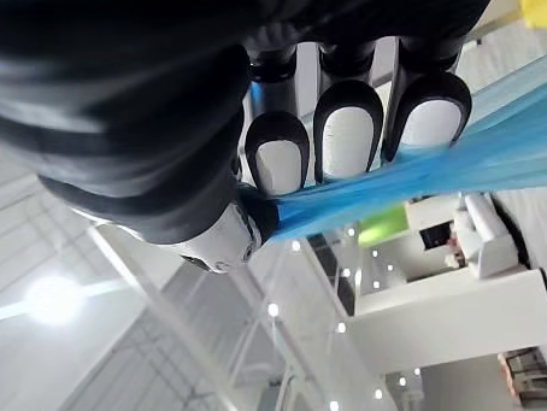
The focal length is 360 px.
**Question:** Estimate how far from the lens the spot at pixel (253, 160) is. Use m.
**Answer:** Estimated at 0.095 metres.

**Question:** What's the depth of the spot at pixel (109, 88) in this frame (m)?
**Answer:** Around 0.046 metres.

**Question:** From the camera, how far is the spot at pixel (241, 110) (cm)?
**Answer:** It's roughly 7.3 centimetres from the lens.

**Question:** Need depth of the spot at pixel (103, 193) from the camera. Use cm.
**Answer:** I'd say 6.2 centimetres.

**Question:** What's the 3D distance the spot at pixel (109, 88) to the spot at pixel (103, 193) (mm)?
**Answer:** It's about 22 millimetres.

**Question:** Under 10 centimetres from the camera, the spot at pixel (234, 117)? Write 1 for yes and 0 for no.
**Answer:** 1

